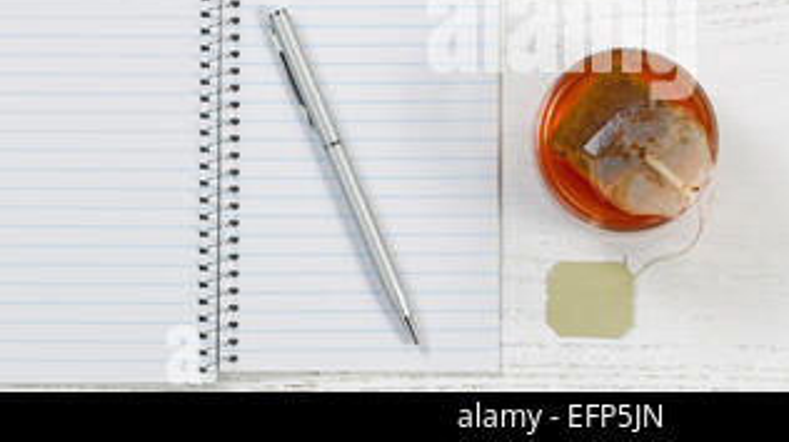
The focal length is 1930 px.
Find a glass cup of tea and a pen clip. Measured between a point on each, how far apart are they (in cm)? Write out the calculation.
Glass cup of tea: pixel (627, 141), depth ≈ 67.7 cm
Pen clip: pixel (288, 66), depth ≈ 72.9 cm
Gap in the image plane ≈ 12.9 cm
Depth gap = 72.9 - 67.7 = 5.2 cm
Total distance = √(gap in the image plane² + depth gap²) = √(12.9² + 5.2²) = 13.9 cm
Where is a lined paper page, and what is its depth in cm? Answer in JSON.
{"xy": [398, 173], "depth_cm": 73.3}
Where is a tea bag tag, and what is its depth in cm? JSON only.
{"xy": [590, 300], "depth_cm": 73.5}
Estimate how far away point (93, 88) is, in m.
0.733
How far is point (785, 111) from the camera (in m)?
0.737
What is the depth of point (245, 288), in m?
0.731
